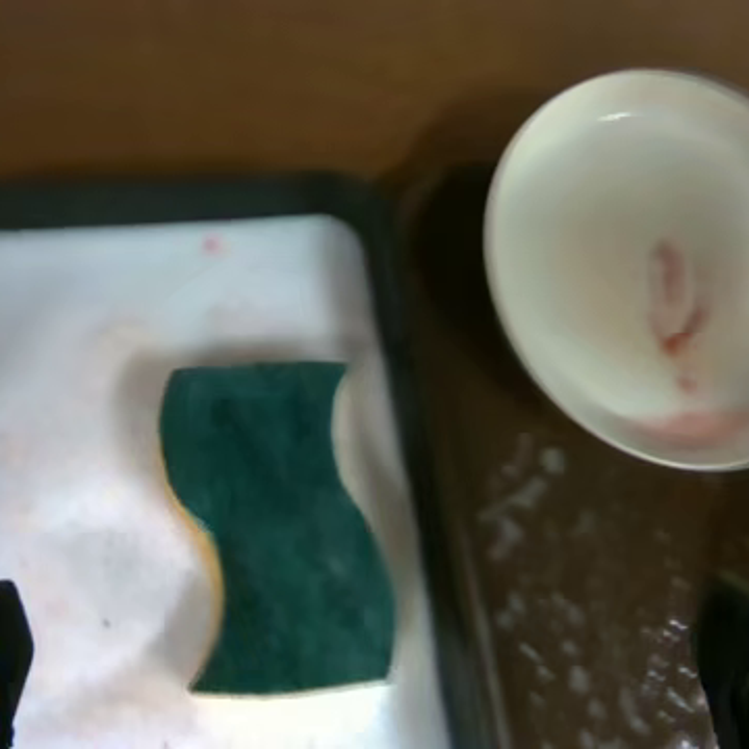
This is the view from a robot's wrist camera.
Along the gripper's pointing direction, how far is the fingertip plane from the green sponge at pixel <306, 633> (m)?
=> 0.093 m
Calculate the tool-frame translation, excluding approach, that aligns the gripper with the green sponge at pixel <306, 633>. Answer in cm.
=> left: 1.9 cm, down: 10.3 cm
